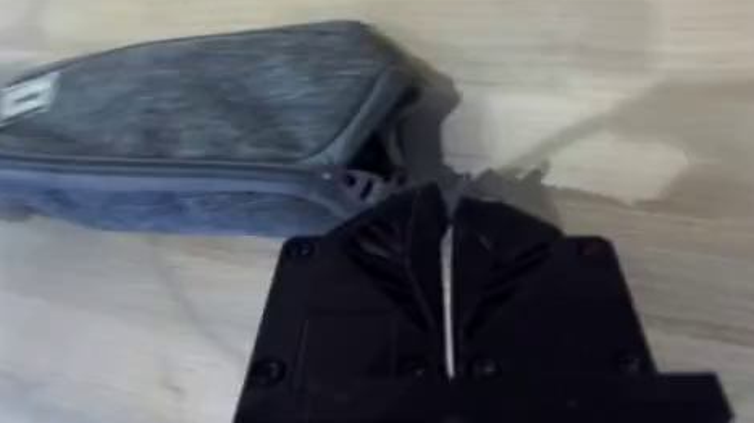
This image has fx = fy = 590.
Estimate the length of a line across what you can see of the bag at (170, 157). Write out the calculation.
True size ≈ 8.5 cm
Opposite edges: (158, 42), (179, 232)
Size in the image = √((179 − 158)² + (232 − 42)²) = 191 px
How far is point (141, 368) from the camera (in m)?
0.306
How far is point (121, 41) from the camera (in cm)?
31.0
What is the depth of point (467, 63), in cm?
25.5
